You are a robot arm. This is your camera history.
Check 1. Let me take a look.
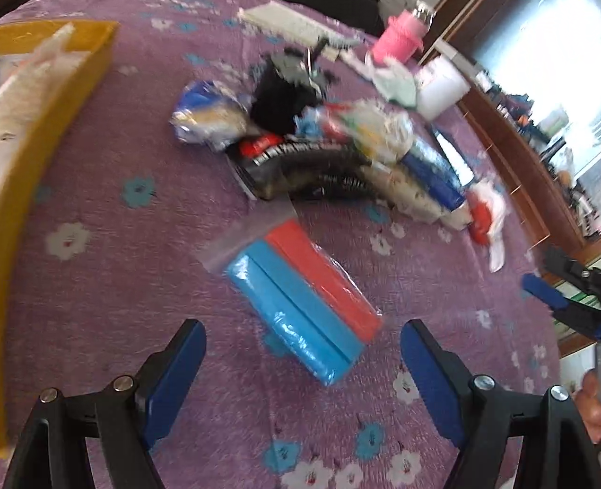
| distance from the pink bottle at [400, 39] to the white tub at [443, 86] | 0.182 meters |
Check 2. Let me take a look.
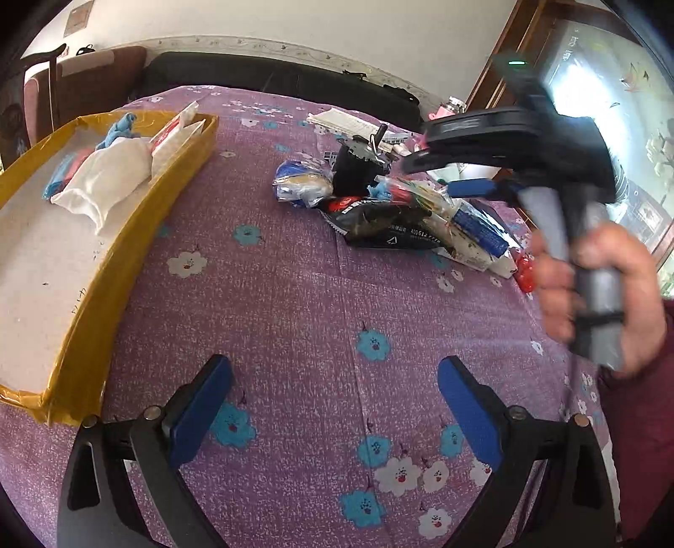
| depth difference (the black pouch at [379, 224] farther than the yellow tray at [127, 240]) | 0.089 meters |
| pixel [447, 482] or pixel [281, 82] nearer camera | pixel [447, 482] |
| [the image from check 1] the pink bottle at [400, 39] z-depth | 0.470 meters |
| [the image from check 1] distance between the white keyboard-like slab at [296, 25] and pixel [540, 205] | 0.929 meters |
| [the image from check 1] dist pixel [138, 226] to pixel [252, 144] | 0.084 meters |
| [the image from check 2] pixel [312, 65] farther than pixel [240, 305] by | 1.043 meters |
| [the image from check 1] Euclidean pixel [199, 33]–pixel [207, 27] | 0.035 meters |
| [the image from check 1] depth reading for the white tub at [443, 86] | 0.394 meters |
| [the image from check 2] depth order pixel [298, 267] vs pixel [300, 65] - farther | pixel [300, 65] |
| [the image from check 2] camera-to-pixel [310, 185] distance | 0.189 meters |
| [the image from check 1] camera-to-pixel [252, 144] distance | 0.171 meters |
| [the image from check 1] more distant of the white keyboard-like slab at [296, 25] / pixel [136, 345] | the white keyboard-like slab at [296, 25] |
